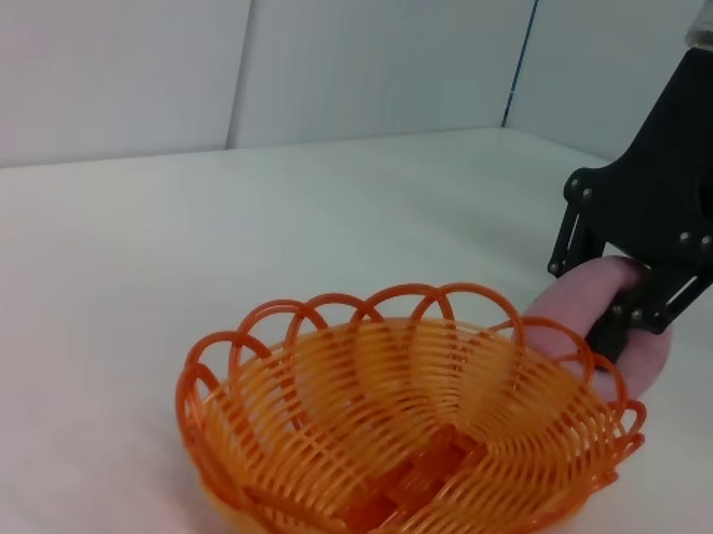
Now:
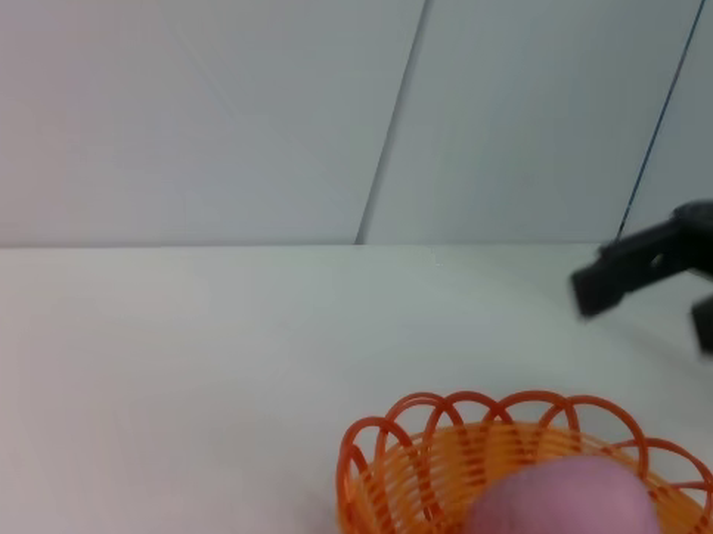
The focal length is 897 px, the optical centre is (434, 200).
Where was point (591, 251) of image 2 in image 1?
[476, 140]
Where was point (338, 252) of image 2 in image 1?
[205, 162]
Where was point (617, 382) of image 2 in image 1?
[502, 265]
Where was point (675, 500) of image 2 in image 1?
[555, 374]
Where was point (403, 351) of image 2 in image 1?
[277, 258]
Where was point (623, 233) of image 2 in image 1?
[509, 120]
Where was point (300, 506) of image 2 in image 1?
[159, 432]
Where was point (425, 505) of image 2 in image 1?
[293, 415]
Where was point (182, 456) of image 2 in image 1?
[23, 396]
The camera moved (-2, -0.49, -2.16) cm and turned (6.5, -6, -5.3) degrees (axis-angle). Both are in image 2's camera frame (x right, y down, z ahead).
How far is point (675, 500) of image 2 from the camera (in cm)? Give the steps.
In image 1: (555, 374)
Lens distortion: small
Corrected for the turn = (555, 374) rotated by (-6.5, 6, 5.3) degrees = (635, 502)
Shift in x = 635 - 675 = -40 px
Pixels from centre = 635 - 434 = 201 px
Depth = (focal length · move right - pixels from centre · move ahead) / shift = (897 · (-2) - 201 · (-2.16)) / (-40) = (-1794 - (-434.16)) / (-40) = -1359.84 / (-40) = 34.0 cm
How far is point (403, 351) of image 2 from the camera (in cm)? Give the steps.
In image 1: (277, 258)
Lens distortion: small
Corrected for the turn = (277, 258) rotated by (-6.5, 6, 5.3) degrees = (362, 349)
Shift in x = 362 - 403 = -41 px
Pixels from centre = 362 - 434 = -72 px
Depth = (focal length · move right - pixels from centre · move ahead) / shift = (897 · (-2) - (-72) · (-2.16)) / (-41) = (-1794 - 155.52) / (-41) = -1949.52 / (-41) = 47.5 cm
